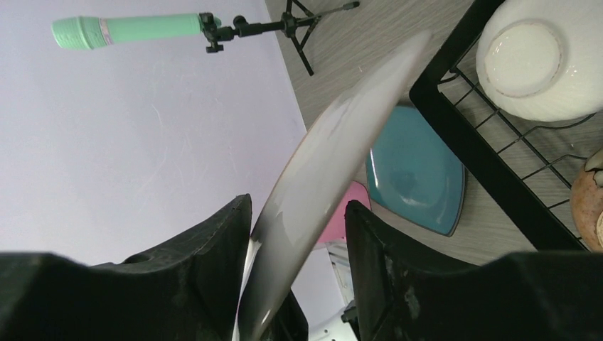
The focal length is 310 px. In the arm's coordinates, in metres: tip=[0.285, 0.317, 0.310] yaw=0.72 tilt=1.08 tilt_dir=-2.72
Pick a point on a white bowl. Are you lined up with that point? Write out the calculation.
White bowl: pixel (539, 64)
Where the gripper would land if lowered straight down: (547, 114)
Error right in the image: about -0.012 m
Error up in the image: about 0.038 m
Image right, in the arm's axes = (cos(yaw), sin(yaw)) = (cos(0.72), sin(0.72)) = (0.752, 0.659)
Image up, in the arm's axes = (-sin(yaw), cos(yaw)) = (-0.659, 0.752)
Move = error right * image right + error up * image up = -0.012 * (0.752, 0.659) + 0.038 * (-0.659, 0.752) = (-0.034, 0.021) m
Target = tip + move = (0.285, 0.317) + (-0.034, 0.021) = (0.251, 0.338) m
Length of the move = sqrt((-0.034)^2 + 0.021^2) = 0.040 m
Lined up (within 0.02 m)? 0.040 >= 0.02, so no
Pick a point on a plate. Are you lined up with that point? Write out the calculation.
Plate: pixel (313, 184)
Where the gripper would land if lowered straight down: (547, 114)
Error right in the image: about 0.027 m (measured in the arm's xy plane; from this camera angle, the point appears left of the landing spot)
Error up in the image: about 0.034 m (measured in the arm's xy plane; from this camera angle, the point appears below the landing spot)
Image right, in the arm's axes = (cos(yaw), sin(yaw)) = (cos(0.72), sin(0.72)) = (0.752, 0.659)
Image up, in the arm's axes = (-sin(yaw), cos(yaw)) = (-0.659, 0.752)
Move = error right * image right + error up * image up = 0.027 * (0.752, 0.659) + 0.034 * (-0.659, 0.752) = (-0.002, 0.043) m
Target = tip + move = (0.285, 0.317) + (-0.002, 0.043) = (0.283, 0.360) m
Length of the move = sqrt((-0.002)^2 + 0.043^2) = 0.043 m
Lined up (within 0.02 m)? 0.043 >= 0.02, so no
